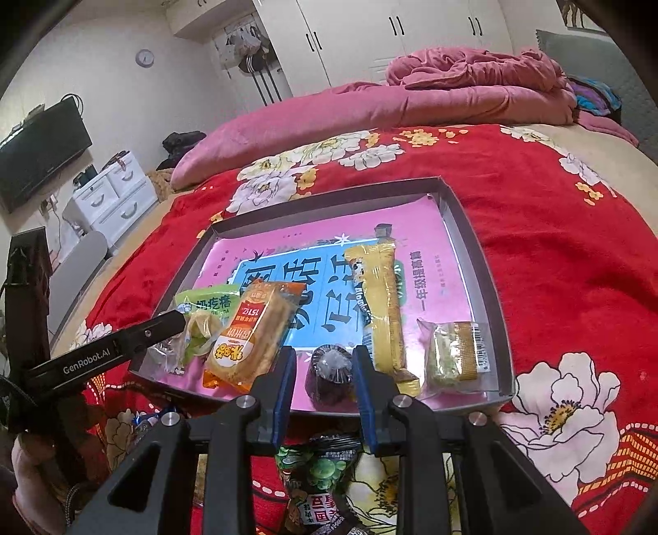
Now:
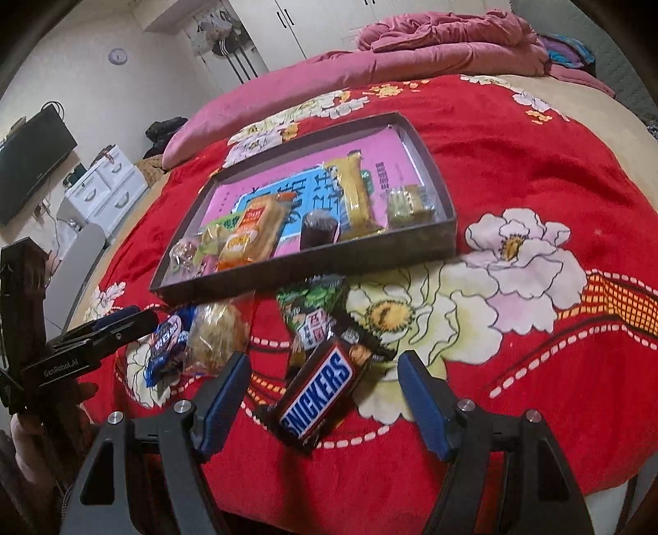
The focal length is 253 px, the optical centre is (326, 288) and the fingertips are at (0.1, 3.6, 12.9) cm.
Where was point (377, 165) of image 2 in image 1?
[412, 256]
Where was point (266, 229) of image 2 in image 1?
[264, 338]
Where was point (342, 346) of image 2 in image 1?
out of view
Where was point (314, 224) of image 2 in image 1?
[327, 374]
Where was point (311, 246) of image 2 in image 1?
[322, 402]
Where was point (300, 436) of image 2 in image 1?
out of view
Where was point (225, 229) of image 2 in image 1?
[217, 318]
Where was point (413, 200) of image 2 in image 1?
[464, 355]
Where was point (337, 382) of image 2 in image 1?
out of view
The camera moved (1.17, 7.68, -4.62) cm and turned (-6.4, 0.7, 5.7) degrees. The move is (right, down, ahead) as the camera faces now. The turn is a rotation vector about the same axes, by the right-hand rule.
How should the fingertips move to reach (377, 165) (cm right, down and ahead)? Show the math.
Same point in image 1: (412, 256)
Lens distortion: too large to triangulate
Depth ≈ 25.3 cm
Right of the camera ≈ 5.7 cm
Down from the camera ≈ -13.6 cm
From the fingertips = (right, down, depth) - fingertips = (5.7, -13.6, 25.3) - (0.1, 3.6, 12.9) = (5.6, -17.2, 12.4) cm
Between the fingers? no
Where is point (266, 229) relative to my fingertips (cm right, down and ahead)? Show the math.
Same point in image 1: (264, 338)
Lens distortion: small
Without the rotation = (264, 338) rotated by (6.4, -0.7, -5.7) degrees = (266, 315)
Parallax in y = 315 - 229 = 86 px
Pixels from centre = 315 - 288 = 27 px
Depth = (focal length × move down - pixels from centre × move ahead) / parallax = (253 × 7.68 - 27 × (-4.62)) / 86 = (1943.04 - (-124.74)) / 86 = 2067.78 / 86 = 24.0 cm
Right of the camera ≈ -5.9 cm
Down from the camera ≈ -5.8 cm
From the fingertips = (right, down, depth) - fingertips = (-5.9, -5.8, 24.0) - (0.1, 3.6, 12.9) = (-6.0, -9.4, 11.1) cm
Between the fingers? no
